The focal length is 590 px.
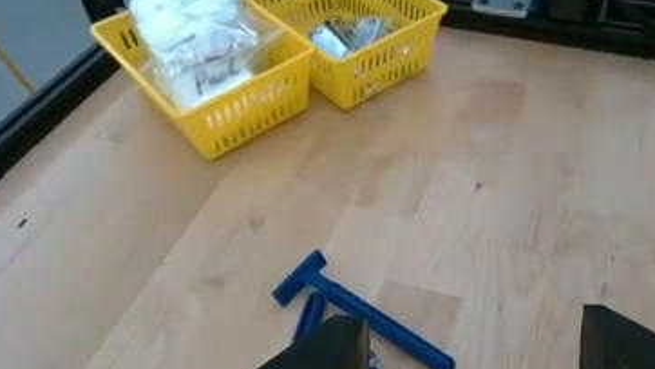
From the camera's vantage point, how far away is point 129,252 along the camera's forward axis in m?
0.394

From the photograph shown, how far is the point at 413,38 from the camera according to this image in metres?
0.459

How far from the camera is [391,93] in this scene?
18.88 inches

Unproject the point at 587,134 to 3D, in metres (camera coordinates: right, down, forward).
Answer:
(0.194, -0.038, 0.417)

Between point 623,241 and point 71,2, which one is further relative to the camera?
point 71,2

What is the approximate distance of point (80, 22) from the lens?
2.389 metres

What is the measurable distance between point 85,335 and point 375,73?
10.55 inches

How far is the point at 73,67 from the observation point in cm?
52.5

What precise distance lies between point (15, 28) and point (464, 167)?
2.419m

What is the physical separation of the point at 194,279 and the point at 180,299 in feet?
0.050

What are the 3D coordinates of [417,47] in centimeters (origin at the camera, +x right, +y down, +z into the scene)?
(7.2, -10.8, 46.8)

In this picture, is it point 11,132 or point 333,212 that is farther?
point 11,132

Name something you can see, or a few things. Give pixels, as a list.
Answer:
- razors (370, 366)

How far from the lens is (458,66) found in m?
0.495

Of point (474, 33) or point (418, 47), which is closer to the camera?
point (418, 47)

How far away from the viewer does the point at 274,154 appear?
0.444 meters

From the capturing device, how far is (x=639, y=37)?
1.539ft

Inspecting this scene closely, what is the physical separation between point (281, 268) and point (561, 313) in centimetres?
17.1
